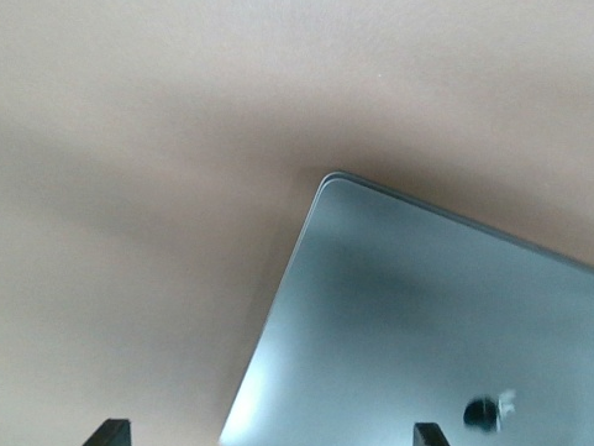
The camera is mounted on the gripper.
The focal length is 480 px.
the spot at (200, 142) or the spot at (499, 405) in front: the spot at (200, 142)
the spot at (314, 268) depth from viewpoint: 275 mm
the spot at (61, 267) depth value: 288 mm
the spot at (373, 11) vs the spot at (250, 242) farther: the spot at (250, 242)
